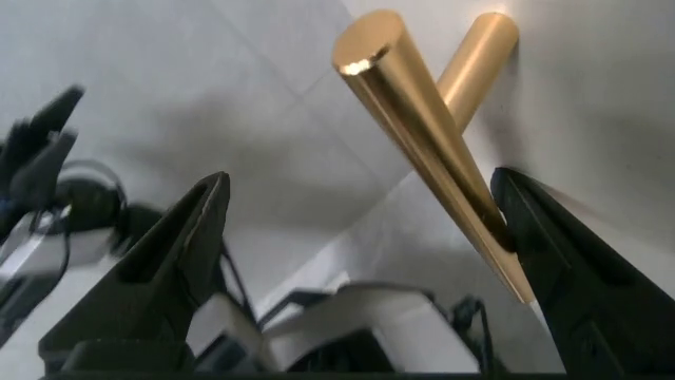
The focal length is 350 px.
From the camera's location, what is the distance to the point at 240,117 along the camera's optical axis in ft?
2.027

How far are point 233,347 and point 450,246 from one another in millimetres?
518

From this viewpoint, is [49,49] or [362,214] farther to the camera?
[362,214]

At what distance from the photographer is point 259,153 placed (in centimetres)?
68.4

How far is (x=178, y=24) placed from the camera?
488 millimetres

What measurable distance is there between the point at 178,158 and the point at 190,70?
6.89 inches

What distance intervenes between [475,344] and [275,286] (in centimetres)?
61.9

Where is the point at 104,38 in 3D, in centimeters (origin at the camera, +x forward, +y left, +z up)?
(49.1, 32.8, 21.4)

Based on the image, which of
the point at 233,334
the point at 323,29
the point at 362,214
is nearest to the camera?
the point at 233,334

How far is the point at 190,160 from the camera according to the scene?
0.646 meters

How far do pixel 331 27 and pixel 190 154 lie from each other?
336 mm

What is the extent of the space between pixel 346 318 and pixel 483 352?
0.245 metres

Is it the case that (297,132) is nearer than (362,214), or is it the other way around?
(297,132)

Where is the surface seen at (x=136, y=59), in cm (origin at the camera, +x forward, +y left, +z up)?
(50.9, 29.3, 19.1)

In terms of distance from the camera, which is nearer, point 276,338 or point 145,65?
point 145,65

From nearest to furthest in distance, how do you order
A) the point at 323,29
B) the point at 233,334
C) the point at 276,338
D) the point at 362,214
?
the point at 233,334
the point at 323,29
the point at 276,338
the point at 362,214

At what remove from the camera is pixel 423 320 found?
607mm

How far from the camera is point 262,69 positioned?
0.569m

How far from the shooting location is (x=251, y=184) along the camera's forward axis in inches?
28.78

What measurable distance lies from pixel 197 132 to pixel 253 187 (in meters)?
0.176

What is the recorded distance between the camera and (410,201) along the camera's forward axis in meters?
0.882

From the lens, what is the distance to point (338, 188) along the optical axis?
82.7cm

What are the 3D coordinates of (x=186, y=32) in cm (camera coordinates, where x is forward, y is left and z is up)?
(49.7, 21.4, 22.5)
